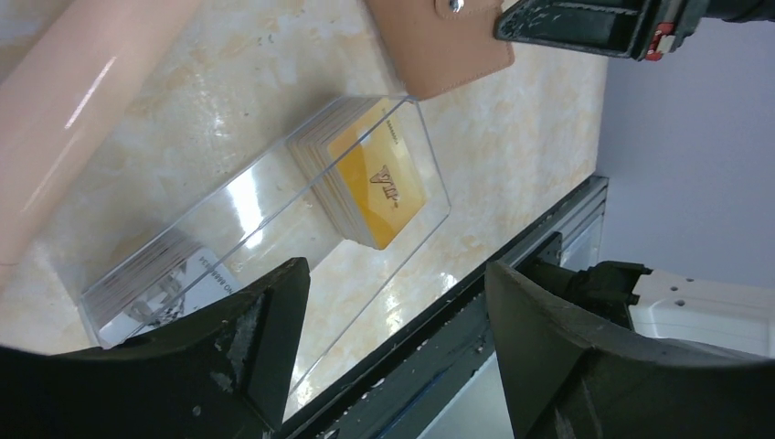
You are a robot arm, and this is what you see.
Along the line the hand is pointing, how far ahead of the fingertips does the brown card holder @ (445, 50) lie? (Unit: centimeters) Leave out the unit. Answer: 17.7
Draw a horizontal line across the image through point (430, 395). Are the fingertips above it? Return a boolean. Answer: true
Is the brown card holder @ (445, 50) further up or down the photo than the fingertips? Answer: up
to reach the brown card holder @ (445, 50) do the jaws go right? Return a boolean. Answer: true
